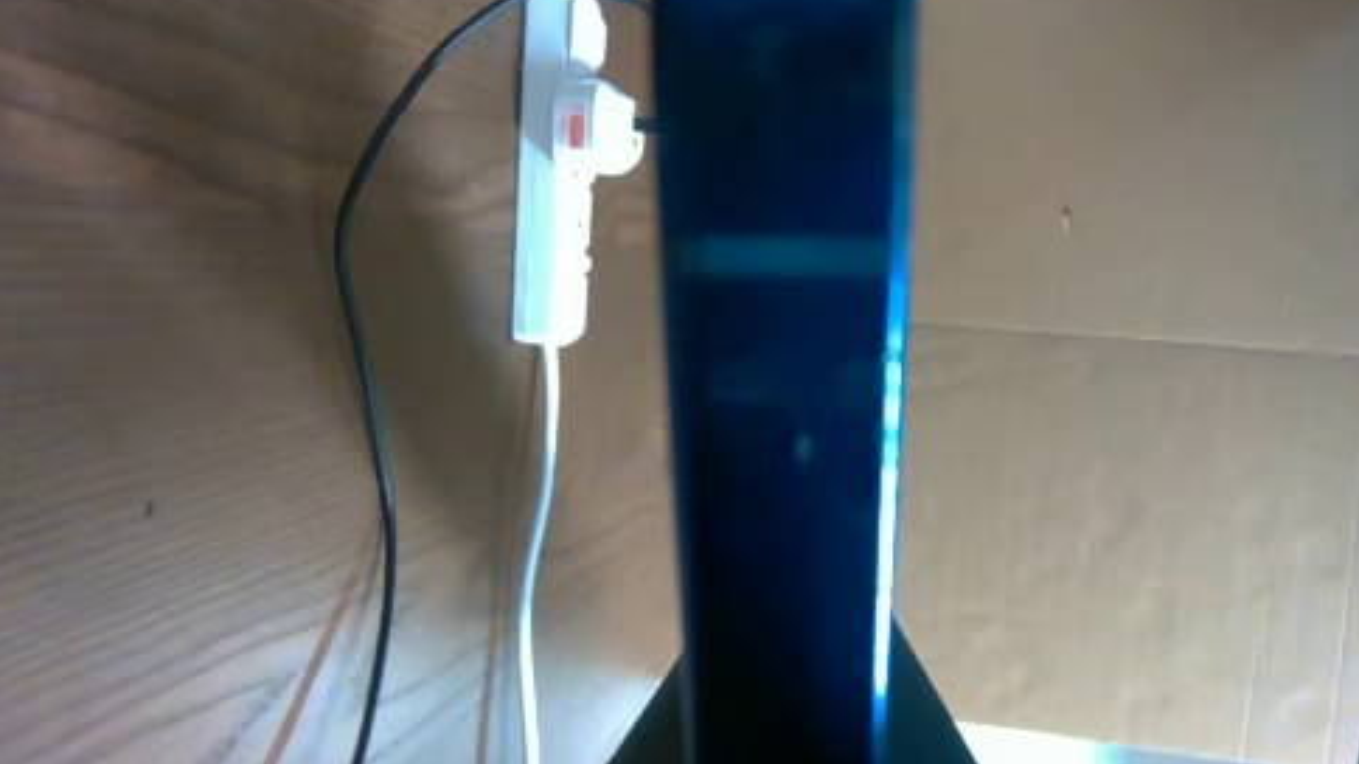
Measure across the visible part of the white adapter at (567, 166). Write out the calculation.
Real span: about 5.9 cm
Endpoints: (520, 165), (627, 169)
Apparent span = sqrt((627 - 520)^2 + (169 - 165)^2) = 107 px
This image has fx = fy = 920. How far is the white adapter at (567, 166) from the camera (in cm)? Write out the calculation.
Distance = focal length * real span / apparent span = 920 * 5.9 / 107 = 50.7 cm
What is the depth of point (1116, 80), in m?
0.850
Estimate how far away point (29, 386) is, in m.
0.242
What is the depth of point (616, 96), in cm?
50.9
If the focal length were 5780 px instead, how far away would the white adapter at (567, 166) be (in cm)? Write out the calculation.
Distance = focal length * real span / apparent span = 5780 * 5.9 / 107 = 318.7 cm
